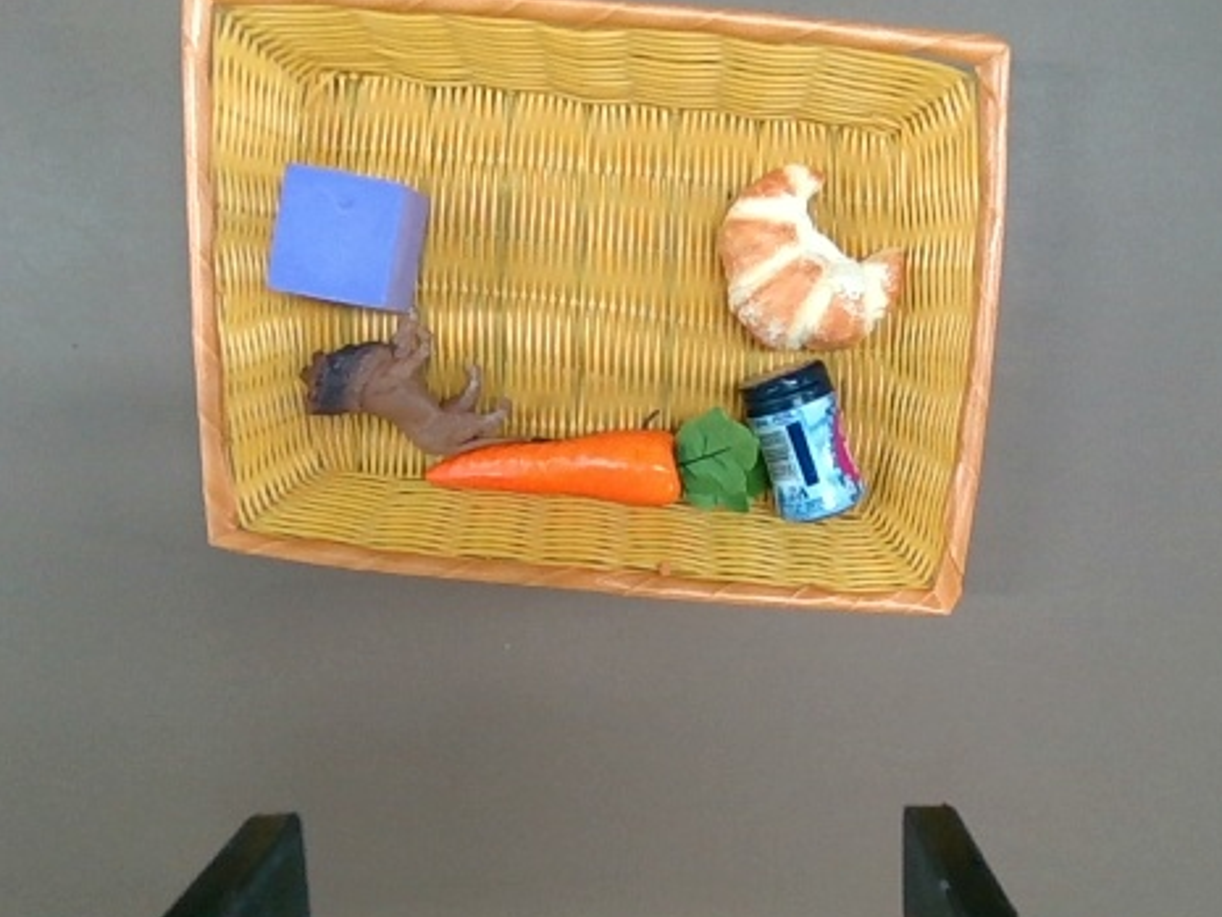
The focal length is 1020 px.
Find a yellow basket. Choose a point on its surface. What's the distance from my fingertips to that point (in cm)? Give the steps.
Where the fingertips would meet: at (609, 823), depth ≈ 16.4 cm
Yellow basket: at (579, 140), depth ≈ 53.9 cm
Forward = object depth − fingertip depth = 53.9 − 16.4 = 37.5 cm
Right of the fingertips ≈ -4.1 cm
Down from the fingertips ≈ -22.6 cm
Total distance = √(forward² + right² + down²) = √(37.5² + (-4.1)² + (-22.6)²) = 44.0 cm
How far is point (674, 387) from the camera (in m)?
0.56
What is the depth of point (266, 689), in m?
0.60
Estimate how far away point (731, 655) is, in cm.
59.1
